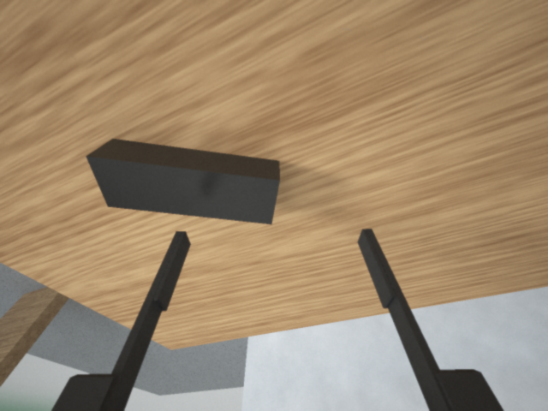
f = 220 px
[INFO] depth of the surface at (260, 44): 3.9 in
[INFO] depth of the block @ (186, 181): 4.7 in
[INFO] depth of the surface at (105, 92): 4.4 in
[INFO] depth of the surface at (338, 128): 4.8 in
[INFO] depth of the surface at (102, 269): 8.2 in
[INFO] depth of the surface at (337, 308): 10.0 in
